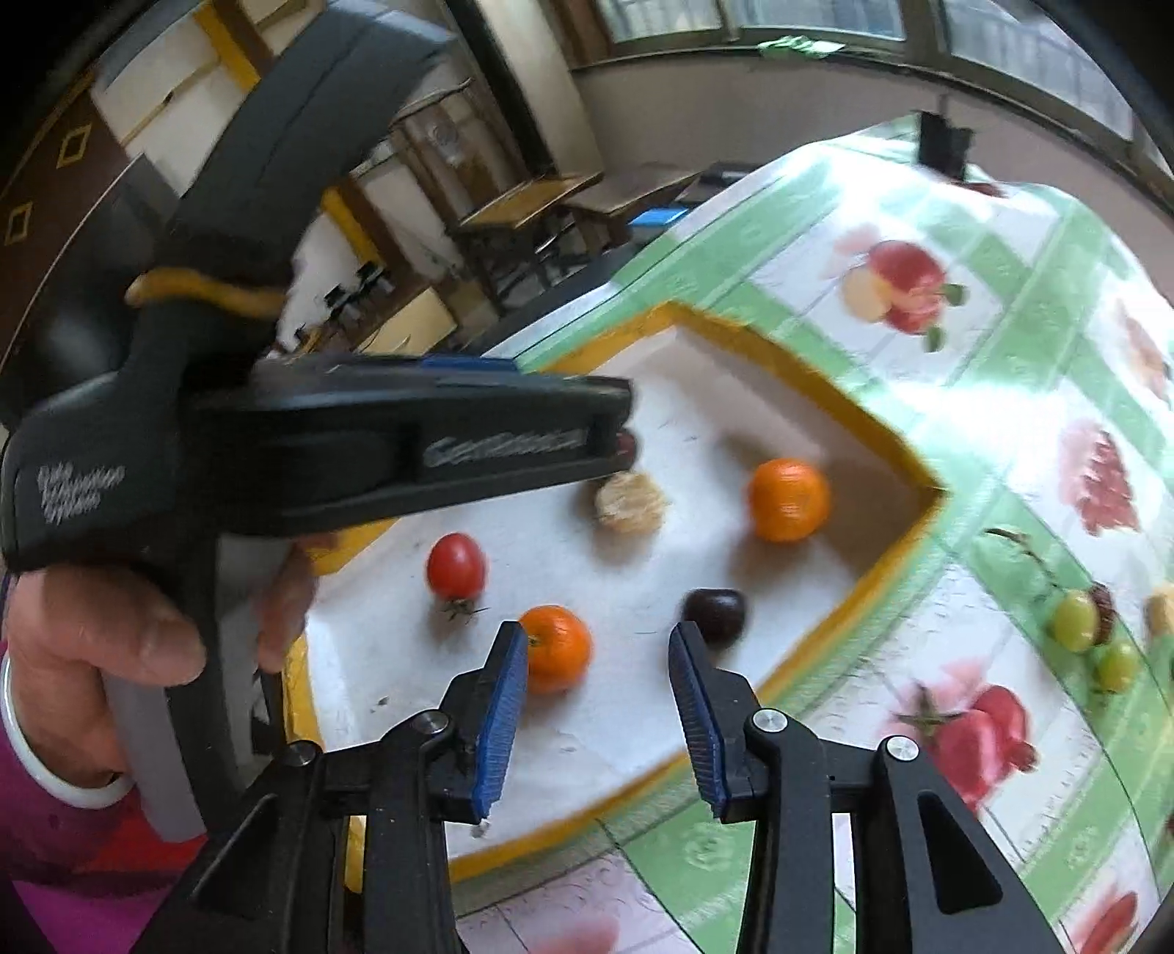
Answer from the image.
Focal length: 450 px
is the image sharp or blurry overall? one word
Blurry

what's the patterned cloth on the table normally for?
It covers and protects the table surface.

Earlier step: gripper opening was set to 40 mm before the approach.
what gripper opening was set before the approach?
40 mm

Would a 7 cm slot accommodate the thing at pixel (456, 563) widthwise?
Yep.

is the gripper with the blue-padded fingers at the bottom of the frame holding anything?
No, its fingers are open with nothing between them.

